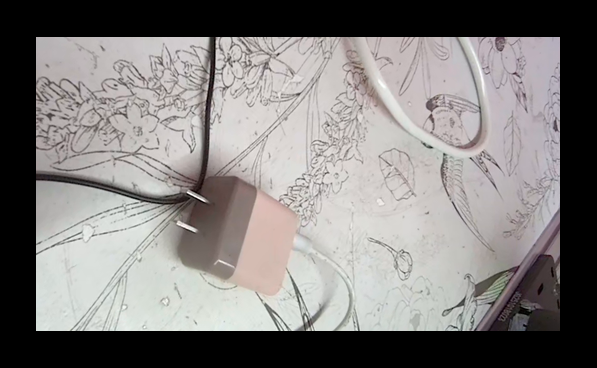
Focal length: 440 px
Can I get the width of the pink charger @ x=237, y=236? About 2.0 inches
